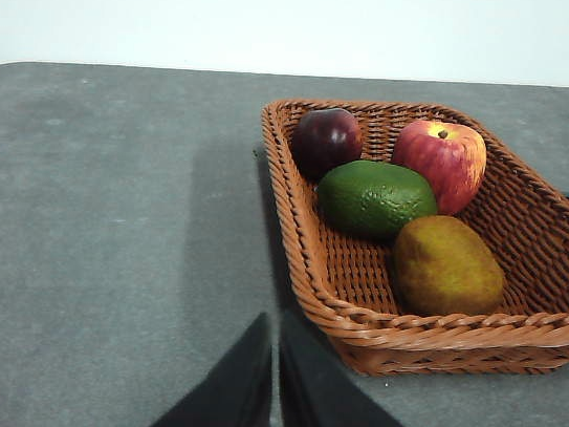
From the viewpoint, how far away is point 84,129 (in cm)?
49.7

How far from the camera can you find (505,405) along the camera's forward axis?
25.5 cm

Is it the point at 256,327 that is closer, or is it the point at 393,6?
the point at 256,327

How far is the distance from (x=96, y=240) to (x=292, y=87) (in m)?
0.416

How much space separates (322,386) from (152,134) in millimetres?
456

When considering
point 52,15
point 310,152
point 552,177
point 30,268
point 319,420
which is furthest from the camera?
point 52,15

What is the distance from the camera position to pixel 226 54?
2.289ft

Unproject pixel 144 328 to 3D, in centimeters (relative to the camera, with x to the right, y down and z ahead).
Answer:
(-8.2, 6.7, 27.7)

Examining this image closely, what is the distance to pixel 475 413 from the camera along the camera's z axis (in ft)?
0.822

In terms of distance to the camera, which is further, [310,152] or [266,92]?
[266,92]

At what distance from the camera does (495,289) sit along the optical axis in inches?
10.66

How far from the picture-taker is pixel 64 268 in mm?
314

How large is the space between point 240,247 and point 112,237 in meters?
0.093

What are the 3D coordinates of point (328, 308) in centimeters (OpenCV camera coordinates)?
(2.0, 4.4, 21.8)

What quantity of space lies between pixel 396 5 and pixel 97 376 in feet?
2.101

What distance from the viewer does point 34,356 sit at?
25.4 cm

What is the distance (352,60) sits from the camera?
733 mm

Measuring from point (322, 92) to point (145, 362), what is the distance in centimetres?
50.0

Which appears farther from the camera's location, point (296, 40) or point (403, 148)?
point (296, 40)

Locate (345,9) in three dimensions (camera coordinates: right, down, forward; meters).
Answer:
(0.087, -0.291, 0.683)

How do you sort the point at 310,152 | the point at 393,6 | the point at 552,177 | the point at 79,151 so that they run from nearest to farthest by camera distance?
1. the point at 310,152
2. the point at 79,151
3. the point at 552,177
4. the point at 393,6

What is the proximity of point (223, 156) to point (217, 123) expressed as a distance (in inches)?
3.44

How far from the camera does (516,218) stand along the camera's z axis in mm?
343
